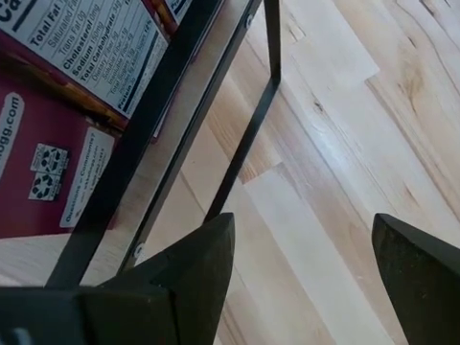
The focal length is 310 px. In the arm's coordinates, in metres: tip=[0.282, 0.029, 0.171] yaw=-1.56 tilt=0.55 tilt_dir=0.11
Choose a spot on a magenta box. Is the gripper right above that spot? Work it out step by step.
Magenta box: at (24, 158)
Spot straight below the gripper: (301, 231)
Gap right in the image ≈ -0.082 m
Gap up in the image ≈ 0.018 m
Image right, in the arm's axes = (cos(yaw), sin(yaw)) = (cos(-1.56), sin(-1.56)) = (0.011, -1.000)
Image up, in the arm's axes = (-sin(yaw), cos(yaw)) = (1.000, 0.011)
Move = gap right × image right + gap up × image up = -0.082 × (0.011, -1.000) + 0.018 × (1.000, 0.011) = (0.017, 0.082) m
Target = tip + move = (0.282, 0.029) + (0.017, 0.082) = (0.299, 0.111) m
Length of the move = √(0.017² + 0.082²) = 0.084 m
Lined up (within 0.02 m)? 0.084 ≥ 0.02, so no
